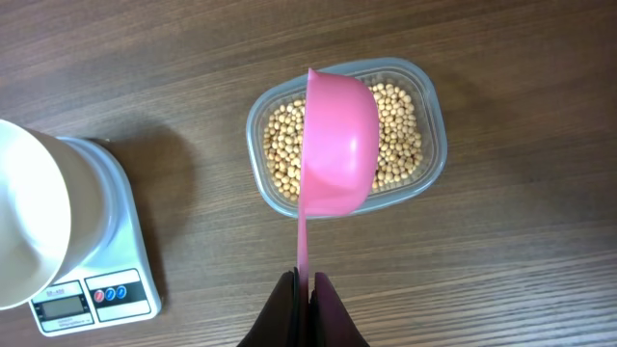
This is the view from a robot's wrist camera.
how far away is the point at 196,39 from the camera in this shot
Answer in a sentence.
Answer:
The camera is 35 centimetres from the point at 196,39.
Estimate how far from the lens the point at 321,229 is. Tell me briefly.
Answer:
Maybe 33 centimetres.
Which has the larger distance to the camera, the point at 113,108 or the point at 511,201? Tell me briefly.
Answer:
The point at 113,108.
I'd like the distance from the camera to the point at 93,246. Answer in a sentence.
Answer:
It's roughly 31 centimetres from the lens.
